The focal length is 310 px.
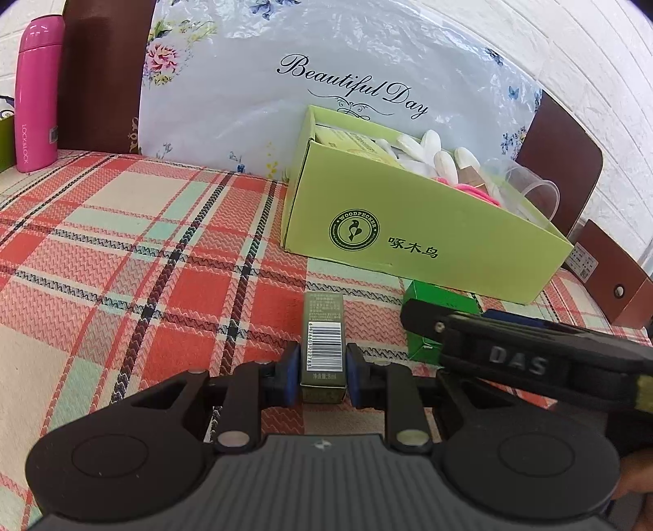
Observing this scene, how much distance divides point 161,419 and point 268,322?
0.112 m

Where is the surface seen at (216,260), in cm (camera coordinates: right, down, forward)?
(-7.1, -1.1, 19.7)

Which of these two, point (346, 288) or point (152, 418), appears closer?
point (152, 418)

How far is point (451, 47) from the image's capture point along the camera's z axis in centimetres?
24.5

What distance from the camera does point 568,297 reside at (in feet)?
1.119

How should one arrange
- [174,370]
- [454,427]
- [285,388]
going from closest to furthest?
[454,427], [285,388], [174,370]

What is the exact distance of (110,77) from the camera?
23.2 centimetres

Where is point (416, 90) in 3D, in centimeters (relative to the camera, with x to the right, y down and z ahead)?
(10.6, -20.8, 28.0)

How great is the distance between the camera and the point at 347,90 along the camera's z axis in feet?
0.921

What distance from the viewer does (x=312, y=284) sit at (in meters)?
0.208

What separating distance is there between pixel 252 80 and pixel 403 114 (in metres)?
0.170

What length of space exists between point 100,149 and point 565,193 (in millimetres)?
688

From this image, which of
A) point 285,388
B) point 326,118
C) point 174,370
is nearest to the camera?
point 285,388

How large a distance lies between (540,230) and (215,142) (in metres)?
0.347

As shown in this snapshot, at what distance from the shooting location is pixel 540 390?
0.242 ft

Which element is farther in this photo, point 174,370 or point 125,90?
point 125,90

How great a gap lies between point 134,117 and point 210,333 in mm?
294

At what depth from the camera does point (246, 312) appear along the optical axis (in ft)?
0.570

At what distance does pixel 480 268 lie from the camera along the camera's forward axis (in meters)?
0.241

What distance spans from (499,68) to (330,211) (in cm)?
29.9

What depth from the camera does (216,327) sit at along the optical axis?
0.159m

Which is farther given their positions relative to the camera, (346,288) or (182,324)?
(346,288)

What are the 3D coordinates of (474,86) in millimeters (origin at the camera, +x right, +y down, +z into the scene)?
(181, -225, 273)
